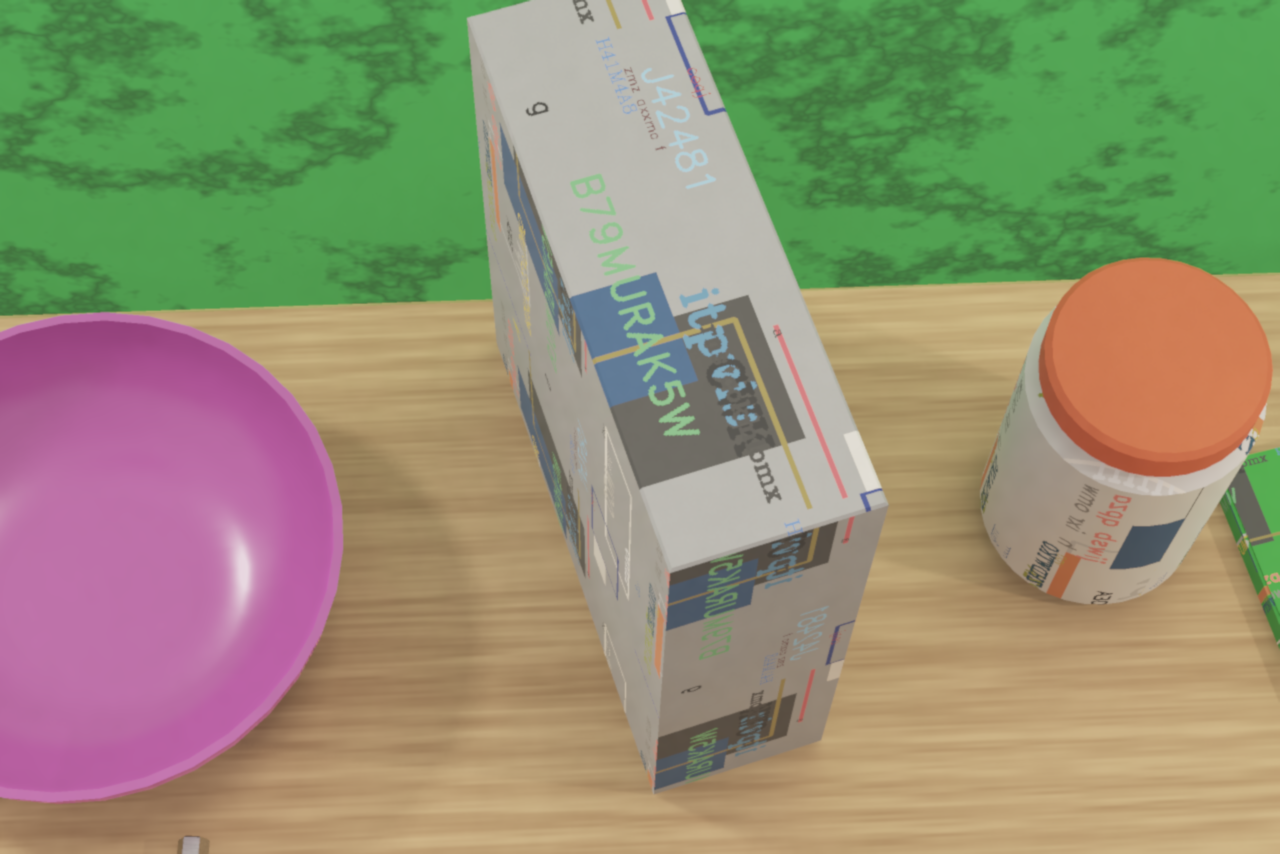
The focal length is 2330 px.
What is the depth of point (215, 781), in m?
0.750
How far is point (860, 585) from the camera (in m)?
0.629
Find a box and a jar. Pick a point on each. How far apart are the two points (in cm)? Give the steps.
Box: at (669, 382), depth ≈ 59.2 cm
Jar: at (1125, 429), depth ≈ 67.7 cm
Difference across the image ≈ 13.4 cm
Depth difference = 67.7 − 59.2 = 8.5 cm
Distance = √(difference across the image² + depth difference²) = √(13.4² + 8.5²) = 15.9 cm
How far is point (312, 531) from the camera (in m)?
0.762
